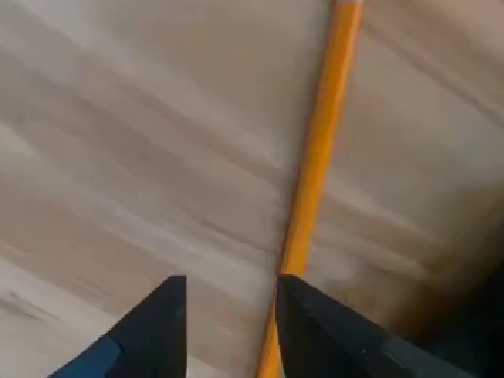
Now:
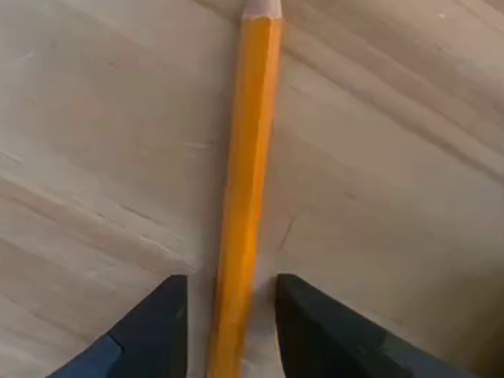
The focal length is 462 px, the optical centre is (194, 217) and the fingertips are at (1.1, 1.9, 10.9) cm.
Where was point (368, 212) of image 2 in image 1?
[404, 139]
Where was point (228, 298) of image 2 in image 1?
[305, 200]
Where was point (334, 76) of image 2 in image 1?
[391, 42]
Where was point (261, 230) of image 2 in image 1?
[333, 152]
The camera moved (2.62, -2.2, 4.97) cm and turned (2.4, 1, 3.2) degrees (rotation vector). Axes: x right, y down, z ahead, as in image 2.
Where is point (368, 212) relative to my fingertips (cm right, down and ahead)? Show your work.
In image 1: (404, 139)
Lens distortion: small
Without the rotation = (404, 139) rotated by (-2.4, -1, -3.2) degrees = (389, 148)
Shift in y = 148 - 212 = -64 px
Pixels from centre = 148 - 217 = -69 px
Depth = (focal length * move down - pixels from centre * move ahead) / shift = (462 * (-2.2) - (-69) * 4.97) / (-64) = (-1016.4 - (-342.93)) / (-64) = -673.47 / (-64) = 10.5 cm
Right of the camera = (x - centre x) * depth / focal length = (368 - 194) * 10.5 / 462 = 4.0 cm
Down from the camera = (y - centre y) * depth / focal length = (212 - 217) * 10.5 / 462 = -0.1 cm
Offset = (right, down, depth) - fingertips = (4.0, -0.1, 10.5) - (1.1, 1.9, 10.9) = (2.9, -2.0, -0.4) cm
Between the fingers? no
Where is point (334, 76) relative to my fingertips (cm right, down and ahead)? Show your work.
In image 1: (391, 42)
Lens distortion: small
Without the rotation = (391, 42) rotated by (-2.4, -1, -3.2) degrees = (369, 55)
Shift in x = 369 - 334 = 35 px
Pixels from centre = 369 - 194 = 175 px
Depth = (focal length * move right - pixels from centre * move ahead) / shift = (462 * 2.62 - 175 * 4.97) / 35 = (1210.44 - 869.75) / 35 = 340.69 / 35 = 9.7 cm
Right of the camera = (x - centre x) * depth / focal length = (334 - 194) * 9.7 / 462 = 2.9 cm
Down from the camera = (y - centre y) * depth / focal length = (76 - 217) * 9.7 / 462 = -3.0 cm
Offset = (right, down, depth) - fingertips = (2.9, -3.0, 9.7) - (1.1, 1.9, 10.9) = (1.8, -4.9, -1.2) cm
Between the fingers? no
